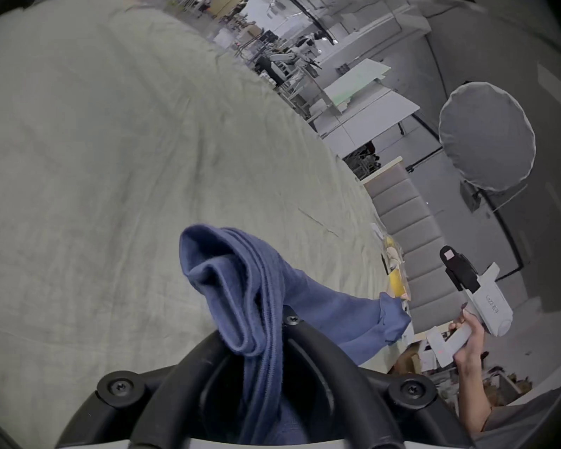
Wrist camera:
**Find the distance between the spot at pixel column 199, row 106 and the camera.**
283 mm

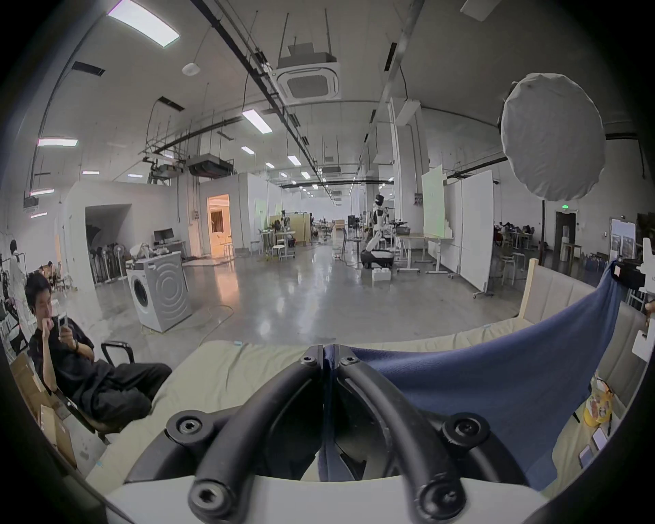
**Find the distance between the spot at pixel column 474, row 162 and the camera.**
6307 mm

